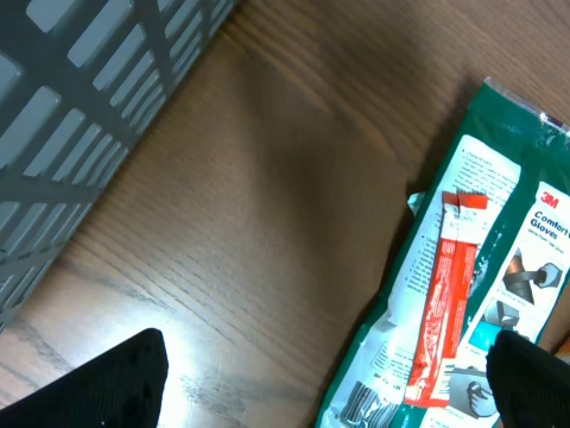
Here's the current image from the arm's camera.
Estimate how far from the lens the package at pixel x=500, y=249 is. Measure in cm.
26.0 centimeters.

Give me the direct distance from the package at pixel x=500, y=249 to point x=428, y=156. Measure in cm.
9.0 centimeters.

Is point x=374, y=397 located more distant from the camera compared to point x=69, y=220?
Yes.

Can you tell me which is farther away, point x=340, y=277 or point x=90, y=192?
Point x=340, y=277.

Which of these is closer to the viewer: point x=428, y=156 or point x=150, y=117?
Point x=150, y=117.

